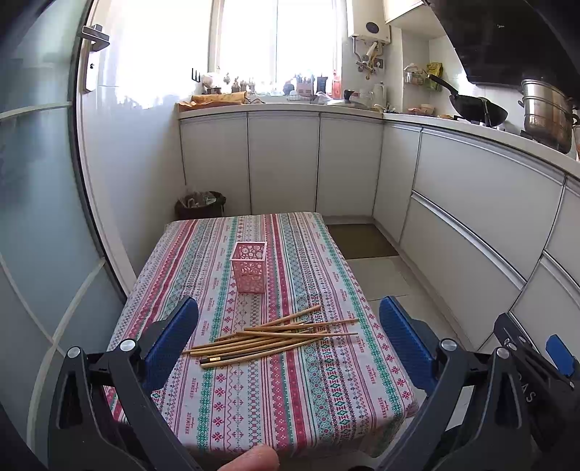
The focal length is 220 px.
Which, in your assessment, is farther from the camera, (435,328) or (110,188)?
(435,328)

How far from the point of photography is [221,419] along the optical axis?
253 mm

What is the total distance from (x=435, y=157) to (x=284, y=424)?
1.030 metres

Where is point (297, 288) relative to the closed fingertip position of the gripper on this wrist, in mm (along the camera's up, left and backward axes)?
(-91, -19, -411)

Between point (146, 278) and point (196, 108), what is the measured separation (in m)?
0.969

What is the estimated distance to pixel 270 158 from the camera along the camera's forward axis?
48.00 inches

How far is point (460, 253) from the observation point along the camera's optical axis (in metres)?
0.673

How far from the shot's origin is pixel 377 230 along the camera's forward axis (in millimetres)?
1431

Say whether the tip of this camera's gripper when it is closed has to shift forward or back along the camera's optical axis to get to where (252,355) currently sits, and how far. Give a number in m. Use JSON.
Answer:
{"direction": "forward", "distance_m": 0.239}

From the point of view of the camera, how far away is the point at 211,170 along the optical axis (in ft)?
3.991

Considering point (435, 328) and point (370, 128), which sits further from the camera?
point (370, 128)

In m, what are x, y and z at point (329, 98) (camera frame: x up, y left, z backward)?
(1.051, -0.298, -1.435)

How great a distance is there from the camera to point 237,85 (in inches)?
56.63

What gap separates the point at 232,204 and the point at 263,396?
118.0cm

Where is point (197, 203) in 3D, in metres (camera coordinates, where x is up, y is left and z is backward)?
(0.195, 0.528, -1.185)

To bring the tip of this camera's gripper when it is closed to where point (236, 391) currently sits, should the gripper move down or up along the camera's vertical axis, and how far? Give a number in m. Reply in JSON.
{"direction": "down", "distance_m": 0.224}

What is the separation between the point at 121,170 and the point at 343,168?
1.161m

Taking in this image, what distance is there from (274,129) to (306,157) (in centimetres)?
24.9

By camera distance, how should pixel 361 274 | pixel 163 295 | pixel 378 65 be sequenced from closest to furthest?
pixel 163 295 < pixel 361 274 < pixel 378 65

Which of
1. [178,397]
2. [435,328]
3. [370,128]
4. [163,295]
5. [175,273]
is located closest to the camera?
[178,397]

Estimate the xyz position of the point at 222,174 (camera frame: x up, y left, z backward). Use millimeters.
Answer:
(371, 395, -1235)

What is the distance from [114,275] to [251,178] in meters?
0.977

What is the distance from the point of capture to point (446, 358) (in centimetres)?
5.7

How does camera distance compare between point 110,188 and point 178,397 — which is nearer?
point 178,397

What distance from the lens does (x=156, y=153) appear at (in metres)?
0.829

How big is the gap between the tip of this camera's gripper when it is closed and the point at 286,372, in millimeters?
294

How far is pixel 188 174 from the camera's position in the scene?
120.9cm
